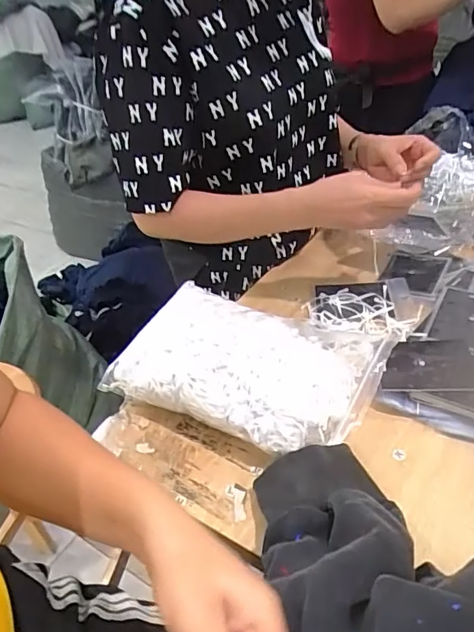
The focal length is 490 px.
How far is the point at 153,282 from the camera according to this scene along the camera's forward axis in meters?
1.767

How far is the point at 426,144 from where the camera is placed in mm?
632

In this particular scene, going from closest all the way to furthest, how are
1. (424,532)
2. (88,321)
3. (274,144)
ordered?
(424,532), (274,144), (88,321)

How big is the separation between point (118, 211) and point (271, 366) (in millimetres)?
1868

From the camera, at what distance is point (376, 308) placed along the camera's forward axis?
63.6 cm

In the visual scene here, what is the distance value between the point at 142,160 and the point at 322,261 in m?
0.316

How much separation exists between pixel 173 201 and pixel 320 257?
25.8 centimetres

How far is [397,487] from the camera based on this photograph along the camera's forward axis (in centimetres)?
44.2

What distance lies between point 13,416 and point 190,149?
0.405 meters

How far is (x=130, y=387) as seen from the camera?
523 mm

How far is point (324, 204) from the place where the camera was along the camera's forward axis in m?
0.575

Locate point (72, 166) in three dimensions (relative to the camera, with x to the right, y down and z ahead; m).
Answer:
(-0.730, -0.660, 2.168)

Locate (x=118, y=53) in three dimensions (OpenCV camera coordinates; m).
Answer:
(-0.133, -0.296, 0.552)

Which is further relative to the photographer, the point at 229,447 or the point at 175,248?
the point at 175,248

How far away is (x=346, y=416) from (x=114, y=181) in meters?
1.811

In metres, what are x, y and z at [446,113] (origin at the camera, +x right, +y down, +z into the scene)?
(0.378, -0.366, 0.884)

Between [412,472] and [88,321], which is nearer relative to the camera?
[412,472]

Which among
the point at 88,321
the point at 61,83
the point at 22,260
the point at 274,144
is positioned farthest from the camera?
the point at 61,83

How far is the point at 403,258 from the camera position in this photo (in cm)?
75.6

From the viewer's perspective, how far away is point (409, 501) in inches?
17.10

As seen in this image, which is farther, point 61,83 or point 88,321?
point 61,83

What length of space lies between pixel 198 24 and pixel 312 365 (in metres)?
0.415

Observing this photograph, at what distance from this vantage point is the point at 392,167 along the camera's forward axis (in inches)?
25.53
